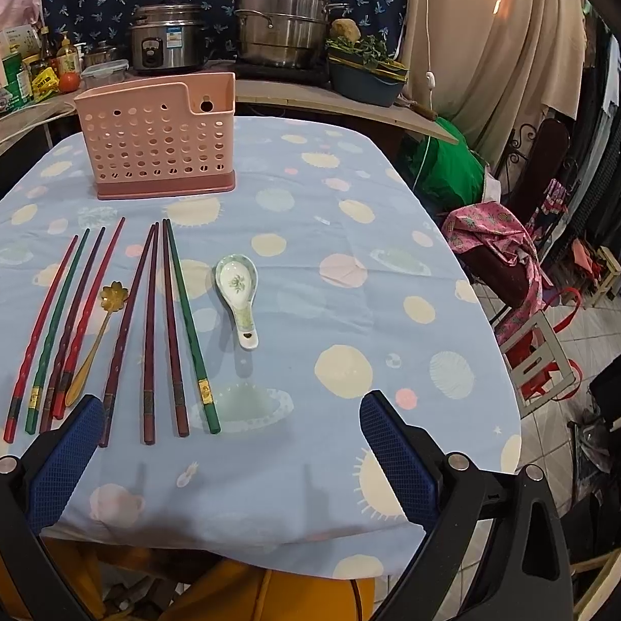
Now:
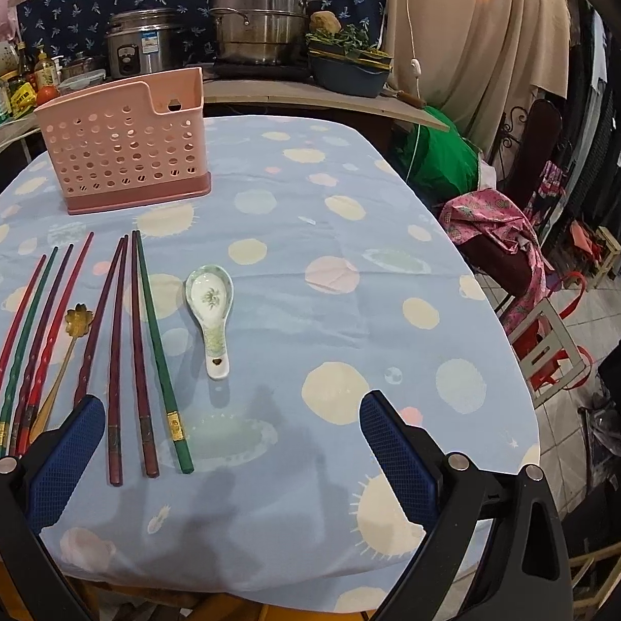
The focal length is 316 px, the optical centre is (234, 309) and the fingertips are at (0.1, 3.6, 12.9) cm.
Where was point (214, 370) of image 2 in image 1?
[246, 342]
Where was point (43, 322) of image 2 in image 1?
[78, 296]
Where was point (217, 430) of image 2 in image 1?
[241, 397]
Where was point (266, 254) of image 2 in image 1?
[285, 248]
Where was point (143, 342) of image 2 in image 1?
[176, 319]
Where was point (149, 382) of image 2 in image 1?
[181, 353]
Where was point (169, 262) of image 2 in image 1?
[197, 249]
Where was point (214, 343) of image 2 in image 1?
[243, 321]
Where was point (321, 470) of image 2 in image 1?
[330, 438]
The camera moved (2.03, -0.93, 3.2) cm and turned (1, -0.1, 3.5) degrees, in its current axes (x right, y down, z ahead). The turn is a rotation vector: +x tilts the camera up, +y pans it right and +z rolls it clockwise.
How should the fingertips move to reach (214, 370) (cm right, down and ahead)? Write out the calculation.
Same point in image 1: (246, 342)
Lens distortion: small
Corrected for the turn = (246, 342) rotated by (-1, 0.1, -3.5) degrees = (249, 347)
Parallax in x = 249 − 214 = 35 px
Pixels from centre = 249 − 234 = 15 px
Depth = (focal length × move right − pixels from centre × move ahead) / parallax = (316 × 2.03 − 15 × 3.2) / 35 = (641.48 − 48) / 35 = 593.48 / 35 = 17.0 cm
Right of the camera = (x − centre x) × depth / focal length = (214 − 234) × 17.0 / 316 = -1.1 cm
Down from the camera = (y − centre y) × depth / focal length = (370 − 309) × 17.0 / 316 = 3.3 cm
From the fingertips = (right, down, depth) − fingertips = (-1.1, 3.3, 17.0) − (0.1, 3.6, 12.9) = (-1.2, -0.3, 4.1) cm
Is that point where the fingertips would close? no
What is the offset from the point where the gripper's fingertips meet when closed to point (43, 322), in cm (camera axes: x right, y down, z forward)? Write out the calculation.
Same point in image 1: (78, 296)
Lens distortion: too large to triangulate
Estimated depth ≈ 24.4 cm
Right of the camera ≈ -17.0 cm
Down from the camera ≈ 1.1 cm
From the fingertips = (right, down, depth) − fingertips = (-17.0, 1.1, 24.4) − (0.1, 3.6, 12.9) = (-17.1, -2.5, 11.5) cm
Is that point where the fingertips would close? no
